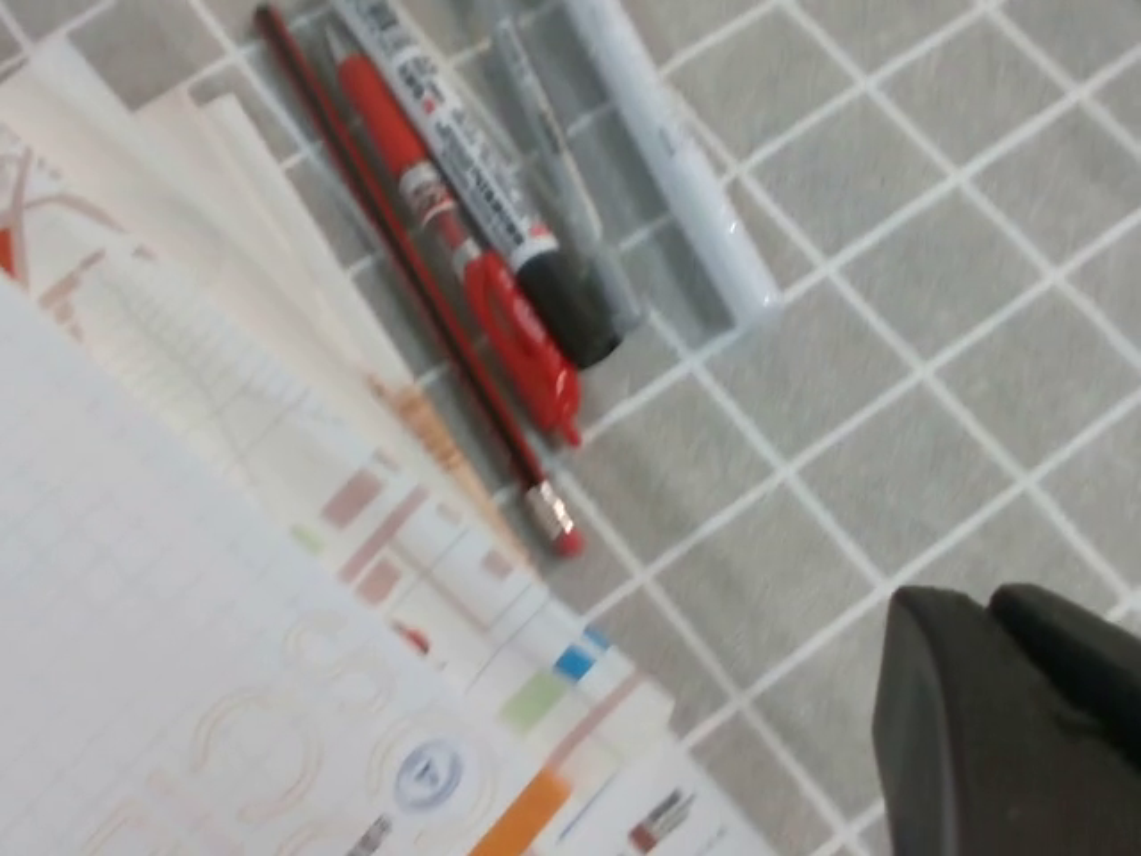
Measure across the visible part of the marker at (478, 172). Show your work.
True size ≈ 1.6 cm
Opposite edges: (455, 189), (502, 157)
Size in the image = √((502 − 455)² + (189 − 157)²) = 57 px
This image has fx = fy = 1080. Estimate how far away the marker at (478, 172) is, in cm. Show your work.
Distance from the camera = focal length × true size / size in the image = 1080 × 1.6 / 57 = 30.3 cm
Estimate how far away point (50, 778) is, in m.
0.215
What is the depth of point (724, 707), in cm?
26.6
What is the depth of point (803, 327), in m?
0.293
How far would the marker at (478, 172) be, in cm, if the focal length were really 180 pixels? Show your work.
Distance from the camera = focal length × true size / size in the image = 180 × 1.6 / 57 = 5.1 cm
